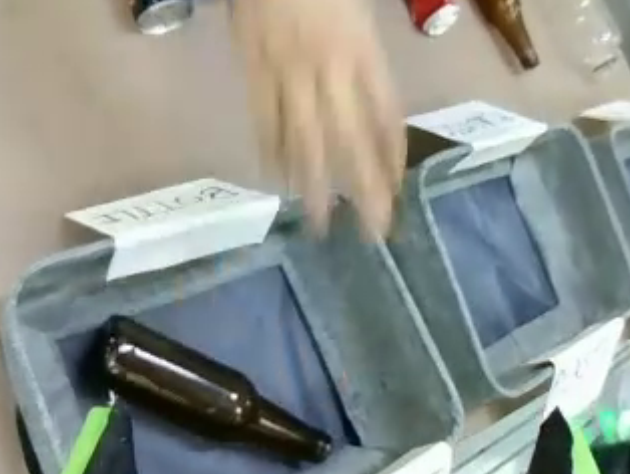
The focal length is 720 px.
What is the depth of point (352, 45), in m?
0.410
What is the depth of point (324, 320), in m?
0.623
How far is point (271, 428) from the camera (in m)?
0.540
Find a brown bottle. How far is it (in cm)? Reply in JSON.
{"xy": [155, 372], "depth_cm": 48.2}
